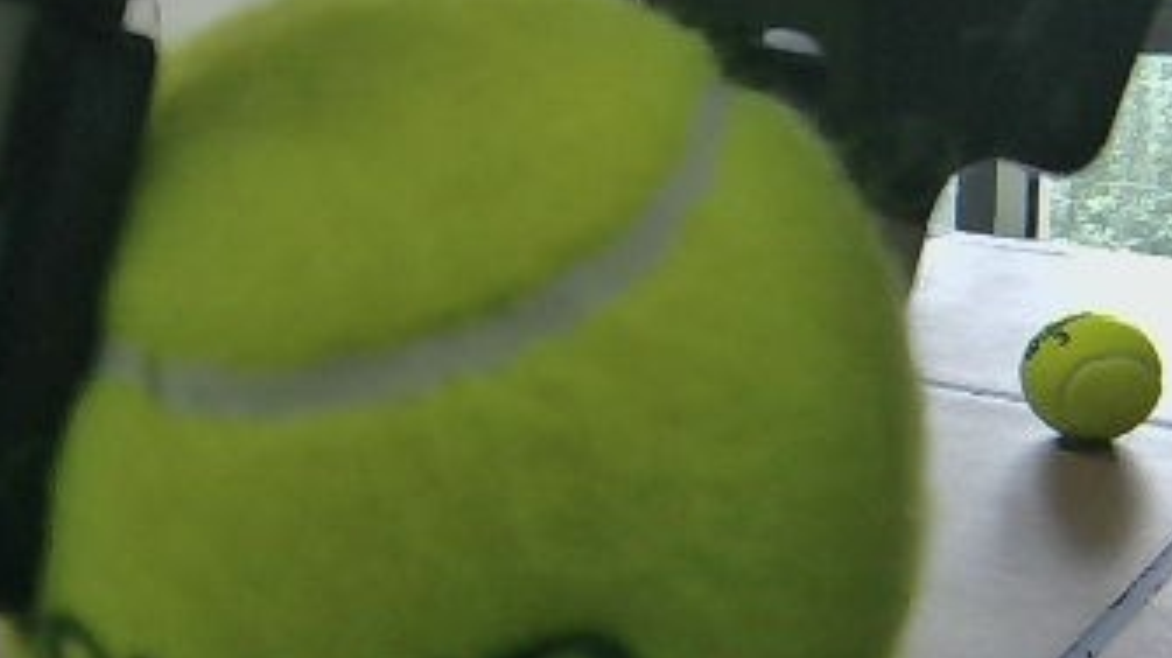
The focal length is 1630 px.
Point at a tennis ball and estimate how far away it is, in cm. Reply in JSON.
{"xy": [477, 572], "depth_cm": 12.9}
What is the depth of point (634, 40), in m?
0.146
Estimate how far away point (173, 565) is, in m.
0.134
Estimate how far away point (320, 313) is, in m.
0.132
